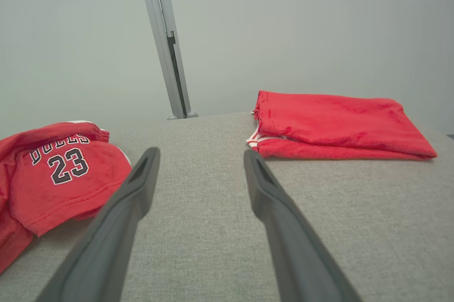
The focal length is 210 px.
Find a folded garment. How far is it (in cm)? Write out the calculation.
Pixel: (336, 124)
Opposite edges: (257, 123), (421, 133)
Apparent size = sqrt((421 - 257)^2 + (133 - 123)^2) = 164 px
Physical size: about 20.0 cm
Distance from the camera = focal length * physical size / apparent size = 210 * 20.0 / 164 = 25.6 cm
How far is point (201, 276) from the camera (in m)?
0.167
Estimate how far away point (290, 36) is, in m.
0.592
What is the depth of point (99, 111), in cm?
73.6
